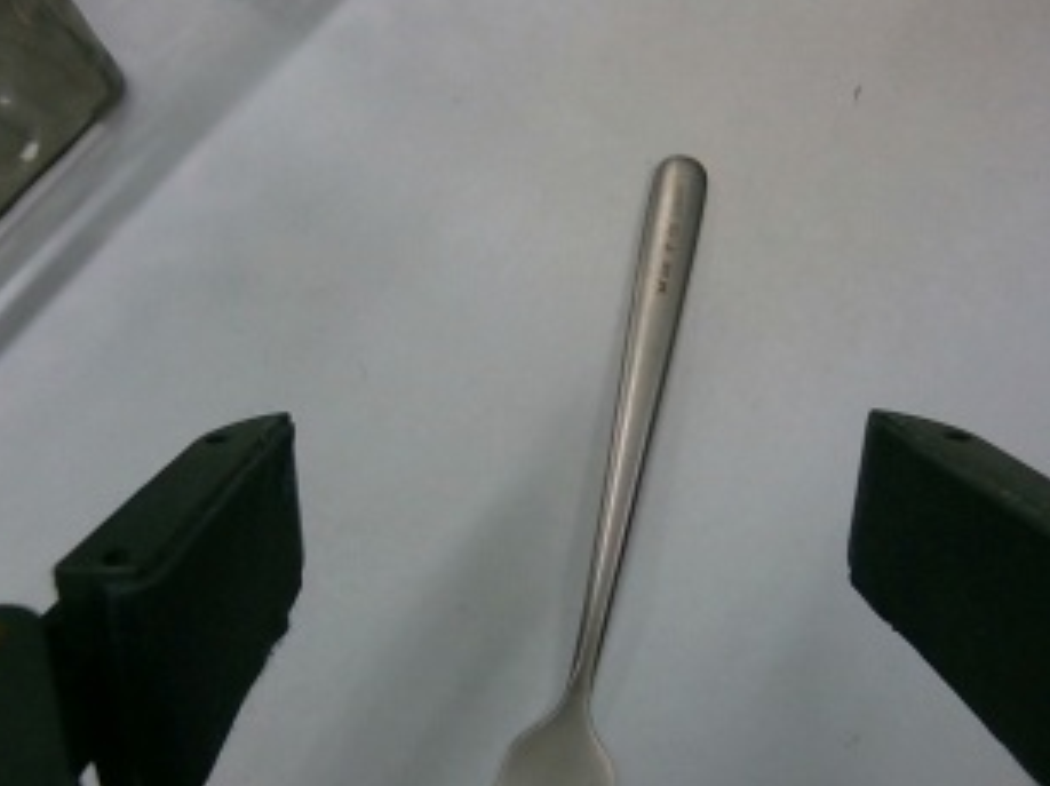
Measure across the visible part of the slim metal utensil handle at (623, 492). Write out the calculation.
Physical size ~ 12.5 cm
Endpoints: (587, 689), (684, 159)
Size in pixels = sqrt((684 - 587)**2 + (689 - 159)**2) = 539 px
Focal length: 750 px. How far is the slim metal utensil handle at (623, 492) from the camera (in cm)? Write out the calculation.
Distance from the camera = focal length * physical size / size in pixels = 750 * 12.5 / 539 = 17.4 cm
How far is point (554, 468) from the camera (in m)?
0.165
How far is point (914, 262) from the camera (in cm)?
17.8
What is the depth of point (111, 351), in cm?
17.1
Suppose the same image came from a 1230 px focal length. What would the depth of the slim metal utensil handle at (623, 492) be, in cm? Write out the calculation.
Distance from the camera = focal length * physical size / size in pixels = 1230 * 12.5 / 539 = 28.5 cm
